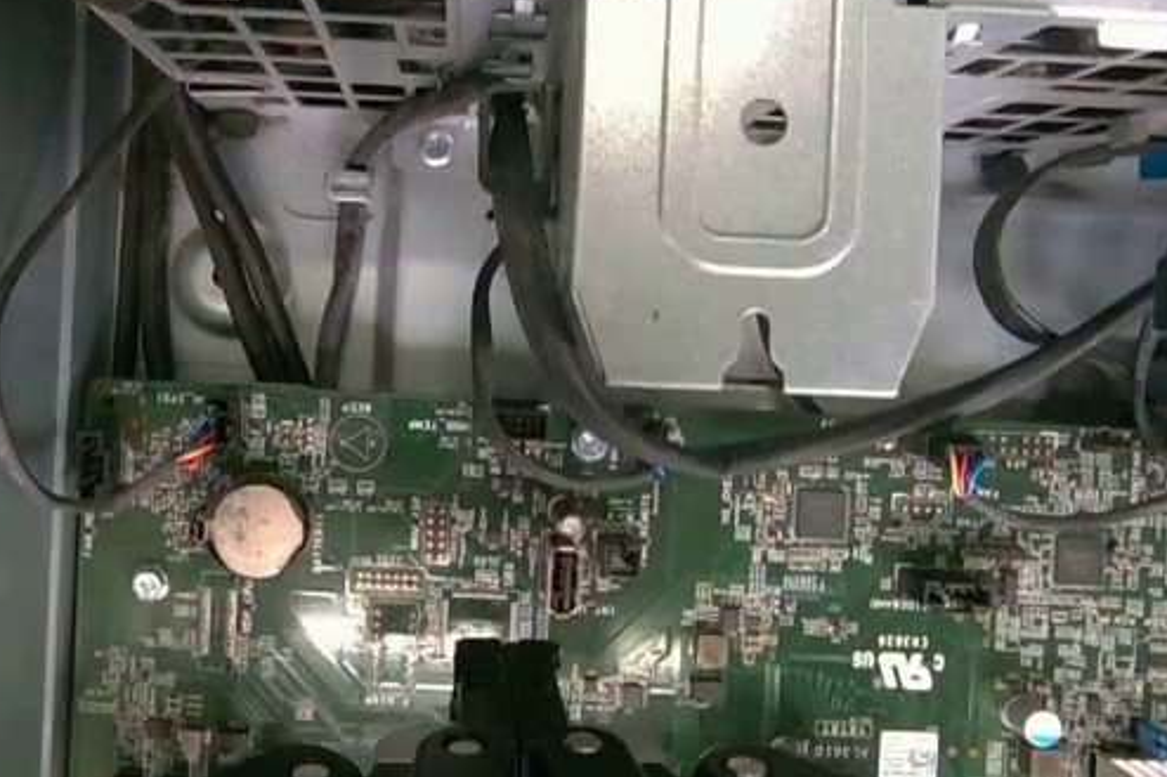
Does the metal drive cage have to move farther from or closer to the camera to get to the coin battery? Farther.
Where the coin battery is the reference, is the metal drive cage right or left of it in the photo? Right.
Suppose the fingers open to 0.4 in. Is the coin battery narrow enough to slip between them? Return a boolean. False
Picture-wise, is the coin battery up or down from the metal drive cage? Down.
